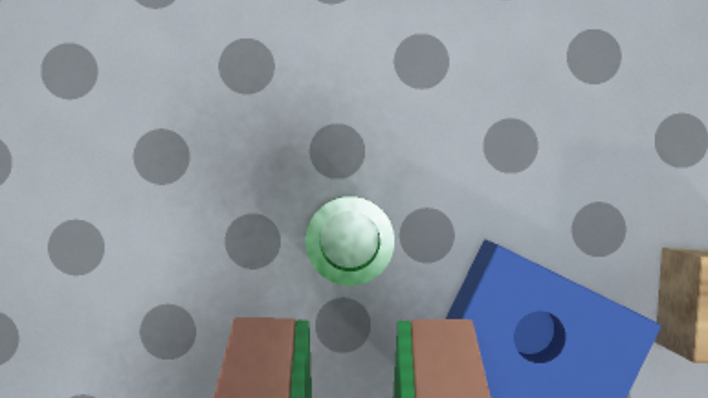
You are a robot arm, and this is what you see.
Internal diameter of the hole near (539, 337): 1.7 cm
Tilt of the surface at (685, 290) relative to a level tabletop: 90°
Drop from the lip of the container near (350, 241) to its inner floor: 1.2 cm
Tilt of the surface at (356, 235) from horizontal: 0°
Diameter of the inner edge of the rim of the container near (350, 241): 2.1 cm
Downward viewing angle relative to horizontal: 88°
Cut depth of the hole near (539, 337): 1.5 cm
